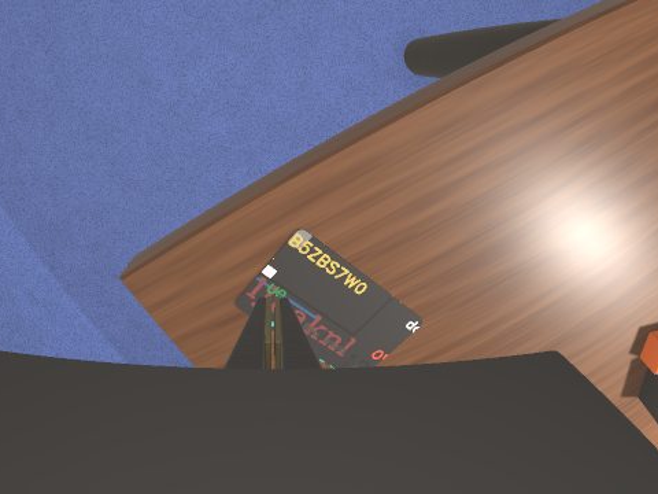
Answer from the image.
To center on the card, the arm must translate right.
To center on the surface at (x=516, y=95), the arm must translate right.
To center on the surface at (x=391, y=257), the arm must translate right.
